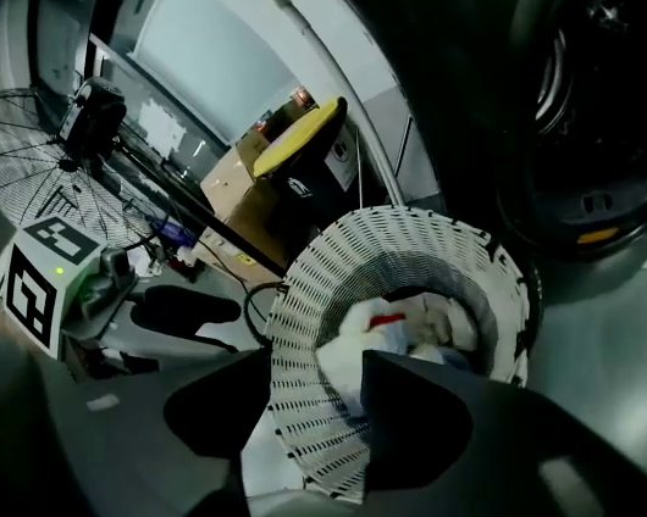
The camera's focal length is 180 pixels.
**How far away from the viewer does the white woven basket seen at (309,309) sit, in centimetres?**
39.5cm or so.

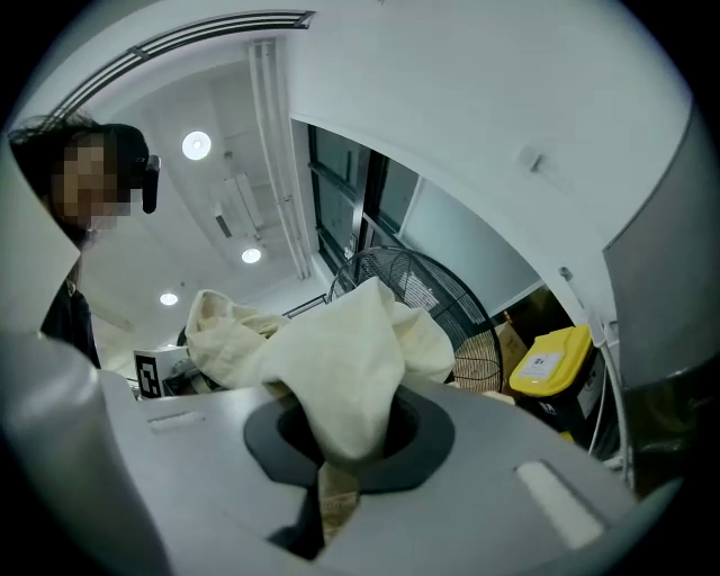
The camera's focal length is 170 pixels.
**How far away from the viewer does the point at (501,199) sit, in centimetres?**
59.4cm or so.

